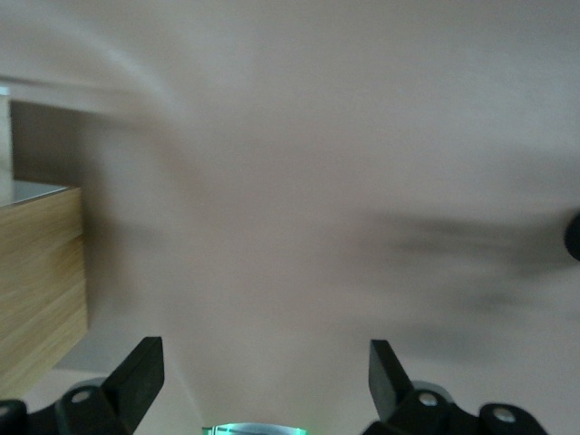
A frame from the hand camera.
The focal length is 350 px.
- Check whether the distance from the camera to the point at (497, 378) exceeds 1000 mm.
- No
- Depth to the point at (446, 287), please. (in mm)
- That's 576 mm.
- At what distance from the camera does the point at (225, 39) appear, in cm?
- Roughly 49.6 cm from the viewpoint.
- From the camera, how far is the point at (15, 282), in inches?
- Somewhere near 16.9 in.
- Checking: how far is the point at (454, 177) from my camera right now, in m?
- The point at (454, 177) sits about 0.529 m away.
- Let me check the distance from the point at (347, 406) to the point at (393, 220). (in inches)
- About 14.2 in apart.
